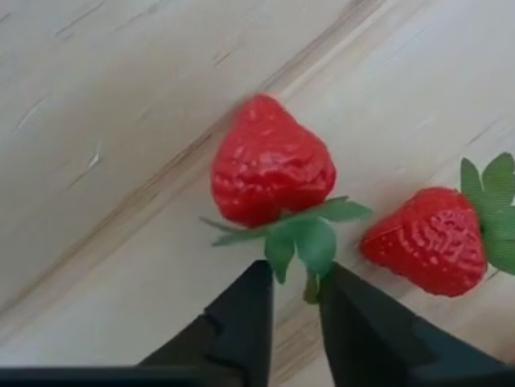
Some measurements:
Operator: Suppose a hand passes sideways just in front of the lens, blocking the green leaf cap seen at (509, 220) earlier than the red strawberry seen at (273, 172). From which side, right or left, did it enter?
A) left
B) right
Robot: B
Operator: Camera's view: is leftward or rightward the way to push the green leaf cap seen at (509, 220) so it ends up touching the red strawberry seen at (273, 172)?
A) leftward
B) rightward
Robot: A
